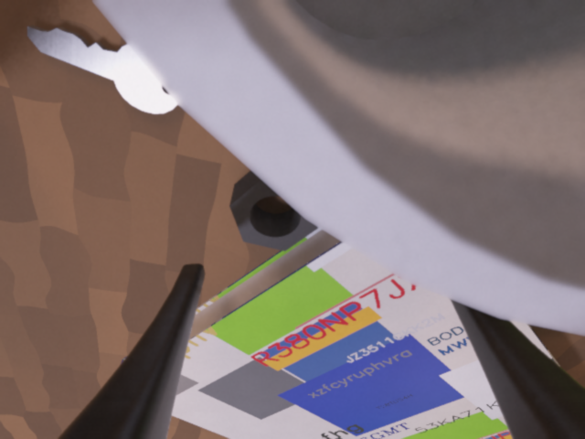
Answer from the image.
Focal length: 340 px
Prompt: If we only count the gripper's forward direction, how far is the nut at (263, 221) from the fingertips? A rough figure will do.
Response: Close to 2 cm.

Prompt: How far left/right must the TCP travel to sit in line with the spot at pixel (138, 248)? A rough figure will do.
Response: 7 cm to the left, more or less.

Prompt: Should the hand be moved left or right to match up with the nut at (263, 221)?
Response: I'd say left.

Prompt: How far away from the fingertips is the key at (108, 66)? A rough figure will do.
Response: About 8 cm from the key at (108, 66).

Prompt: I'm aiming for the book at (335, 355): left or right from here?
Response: Pretty sure it's right.

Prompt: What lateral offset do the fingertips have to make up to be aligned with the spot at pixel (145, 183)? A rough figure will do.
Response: Best guess: 6 cm to the left.

